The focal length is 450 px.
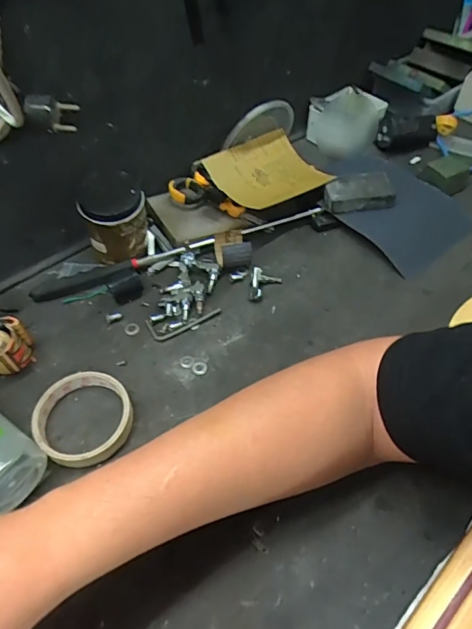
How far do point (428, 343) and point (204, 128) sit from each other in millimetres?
421

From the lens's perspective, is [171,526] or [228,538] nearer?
[171,526]

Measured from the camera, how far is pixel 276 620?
12.93 inches

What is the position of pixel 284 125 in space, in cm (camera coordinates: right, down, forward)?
(6.6, -25.8, 61.4)

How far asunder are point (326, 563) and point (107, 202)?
0.392 meters

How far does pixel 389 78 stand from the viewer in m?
0.679

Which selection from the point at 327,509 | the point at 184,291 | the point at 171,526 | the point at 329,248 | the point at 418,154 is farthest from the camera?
the point at 418,154

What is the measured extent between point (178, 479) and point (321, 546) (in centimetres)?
14.8

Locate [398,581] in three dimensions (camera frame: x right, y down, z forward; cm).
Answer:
(12.5, 20.4, 34.4)

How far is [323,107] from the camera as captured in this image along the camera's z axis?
0.654 meters

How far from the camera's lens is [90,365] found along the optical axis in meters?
0.457

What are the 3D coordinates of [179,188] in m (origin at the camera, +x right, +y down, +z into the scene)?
(-0.073, -0.163, 0.580)

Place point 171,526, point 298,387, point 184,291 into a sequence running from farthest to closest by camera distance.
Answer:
point 184,291, point 298,387, point 171,526

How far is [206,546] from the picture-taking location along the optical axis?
36.0 centimetres

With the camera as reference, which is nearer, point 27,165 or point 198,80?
point 27,165

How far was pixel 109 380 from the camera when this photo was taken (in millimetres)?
428

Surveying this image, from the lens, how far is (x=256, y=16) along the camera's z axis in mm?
502

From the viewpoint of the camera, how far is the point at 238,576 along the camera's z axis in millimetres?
346

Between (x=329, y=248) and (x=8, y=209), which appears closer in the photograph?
(x=8, y=209)

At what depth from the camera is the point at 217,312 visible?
1.623 feet

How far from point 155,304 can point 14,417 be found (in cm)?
18.0

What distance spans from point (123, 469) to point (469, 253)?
47.8 centimetres

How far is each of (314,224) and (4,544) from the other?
46.4 cm
